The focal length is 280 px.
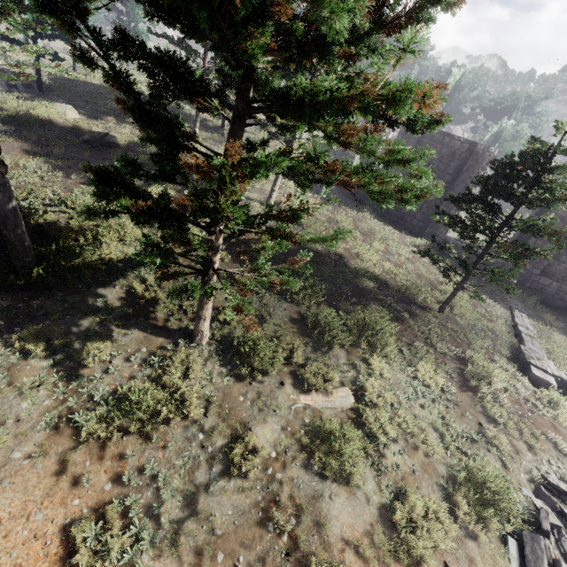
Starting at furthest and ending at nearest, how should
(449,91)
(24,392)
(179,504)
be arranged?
(449,91) → (24,392) → (179,504)

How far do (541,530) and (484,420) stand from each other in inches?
108

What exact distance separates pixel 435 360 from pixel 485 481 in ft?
13.4

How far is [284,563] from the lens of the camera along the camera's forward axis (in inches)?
179

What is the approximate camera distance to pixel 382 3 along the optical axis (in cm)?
369

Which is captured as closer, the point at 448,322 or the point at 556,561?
the point at 556,561

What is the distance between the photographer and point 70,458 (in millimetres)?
4719

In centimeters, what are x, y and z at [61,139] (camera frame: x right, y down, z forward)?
(-1133, -735, 1447)

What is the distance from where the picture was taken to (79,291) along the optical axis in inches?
296

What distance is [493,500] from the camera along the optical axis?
6.71 metres

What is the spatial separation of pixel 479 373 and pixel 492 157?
46.7 feet

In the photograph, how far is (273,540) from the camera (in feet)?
15.5

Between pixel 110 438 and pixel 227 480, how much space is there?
2.31 metres

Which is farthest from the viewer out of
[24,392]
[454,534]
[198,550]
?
[454,534]

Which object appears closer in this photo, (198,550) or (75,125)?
(198,550)

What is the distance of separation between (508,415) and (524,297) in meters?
12.5

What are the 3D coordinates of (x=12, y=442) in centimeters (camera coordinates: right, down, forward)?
(-447, 263, 468)

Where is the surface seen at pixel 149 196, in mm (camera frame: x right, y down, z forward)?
(-2759, -1794, 5828)

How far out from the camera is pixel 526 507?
6938 millimetres

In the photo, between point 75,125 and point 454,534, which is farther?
point 75,125

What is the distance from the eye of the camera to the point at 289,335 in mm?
8445

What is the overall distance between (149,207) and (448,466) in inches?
354

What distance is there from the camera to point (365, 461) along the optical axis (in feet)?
21.1
